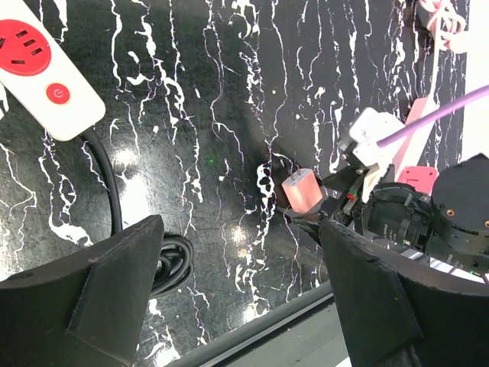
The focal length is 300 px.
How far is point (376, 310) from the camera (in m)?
0.087
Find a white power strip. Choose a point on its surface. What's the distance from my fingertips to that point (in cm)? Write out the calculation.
Where the fingertips would meet: at (241, 225), depth ≈ 14.9 cm
White power strip: at (38, 73), depth ≈ 21.1 cm
Ahead = object depth − fingertip depth = 21.1 − 14.9 = 6.2 cm
Right of the fingertips ≈ -14.7 cm
Down from the fingertips ≈ -10.1 cm
Total distance = √(ahead² + right² + down²) = √(6.2² + (-14.7)² + (-10.1)²) = 18.9 cm
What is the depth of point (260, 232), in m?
0.381
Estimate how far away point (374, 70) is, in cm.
46.7
